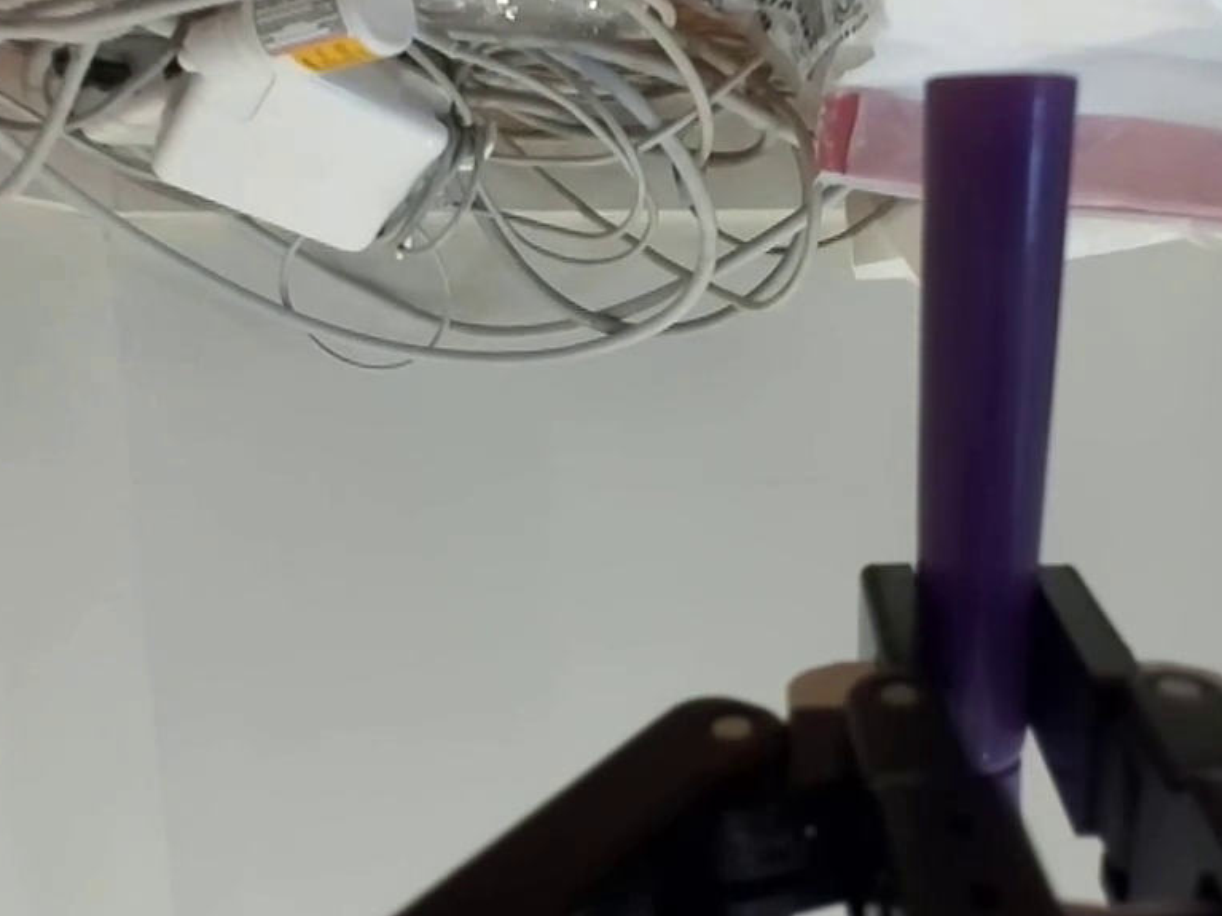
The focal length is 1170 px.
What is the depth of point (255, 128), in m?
0.357
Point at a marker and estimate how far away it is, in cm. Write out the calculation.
Pixel: (998, 354)
Endpoints: (920, 422), (1051, 431)
Apparent span = √((1051 − 920)² + (431 − 422)²) = 131 px
Real span ≈ 1.6 cm
Distance = focal length × real span ÷ apparent span = 1170 × 1.6 ÷ 131 = 14.3 cm
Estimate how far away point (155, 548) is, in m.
0.544
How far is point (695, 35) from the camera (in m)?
0.359
